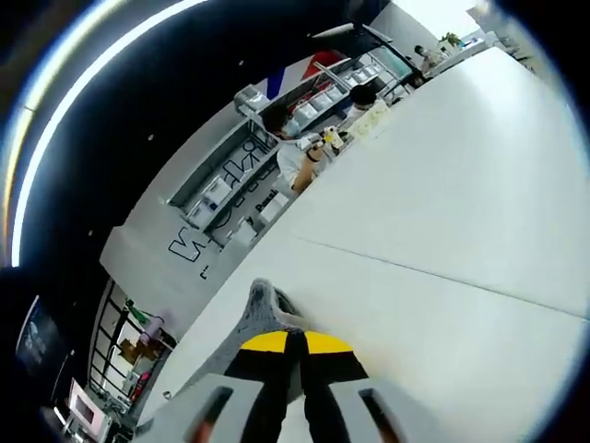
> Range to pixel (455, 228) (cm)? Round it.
12
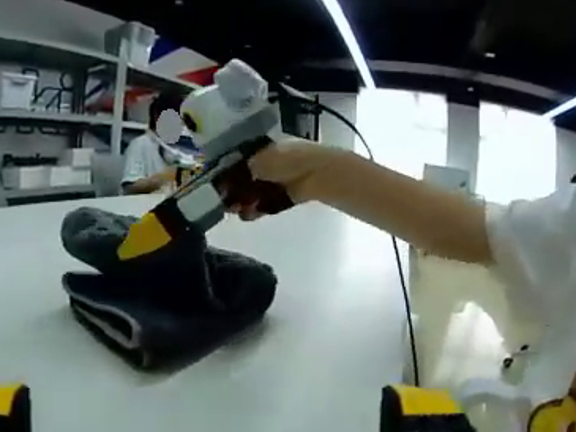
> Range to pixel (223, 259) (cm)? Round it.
33
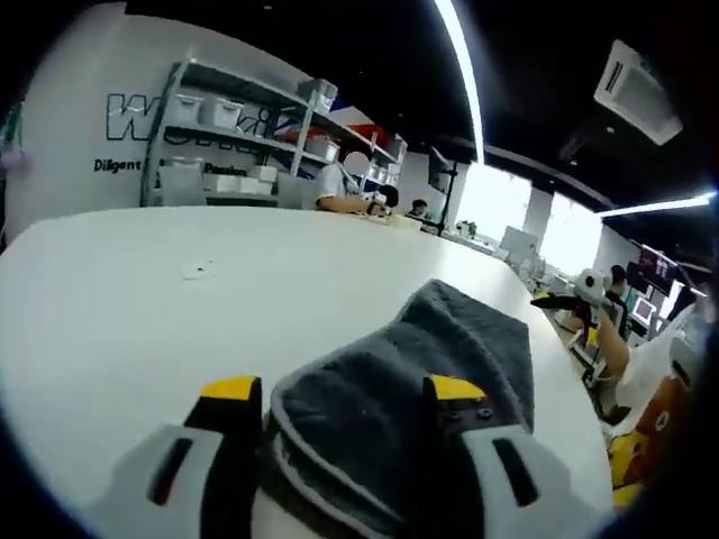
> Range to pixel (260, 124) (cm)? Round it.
233
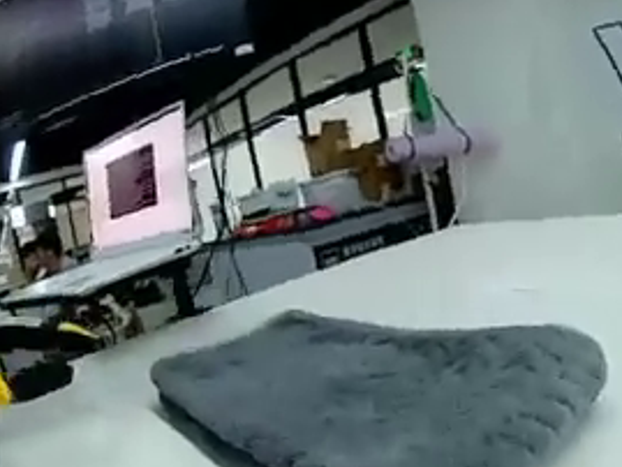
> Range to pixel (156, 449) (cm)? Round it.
35
